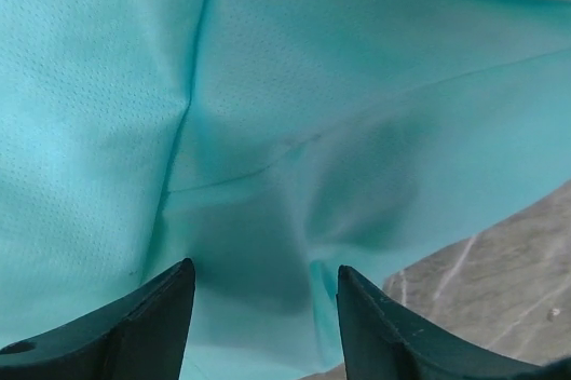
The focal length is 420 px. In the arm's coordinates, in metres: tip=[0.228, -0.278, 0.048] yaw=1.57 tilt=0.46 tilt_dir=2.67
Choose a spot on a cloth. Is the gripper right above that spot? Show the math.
Cloth: pixel (274, 123)
Spot straight below the gripper: (260, 261)
Error right in the image ≈ 0.004 m
Error up in the image ≈ 0.053 m
Image right, in the arm's axes = (cos(yaw), sin(yaw)) = (cos(1.57), sin(1.57)) = (0.001, 1.000)
Image up, in the arm's axes = (-sin(yaw), cos(yaw)) = (-1.000, 0.001)
Move = error right × image right + error up × image up = 0.004 × (0.001, 1.000) + 0.053 × (-1.000, 0.001) = (-0.053, 0.004) m
New position = tip + move = (0.228, -0.278) + (-0.053, 0.004) = (0.175, -0.274) m
Distance to move = √((-0.053)² + 0.004²) = 0.053 m
Lined up (within 0.02 m)? 0.053 ≥ 0.02, so no
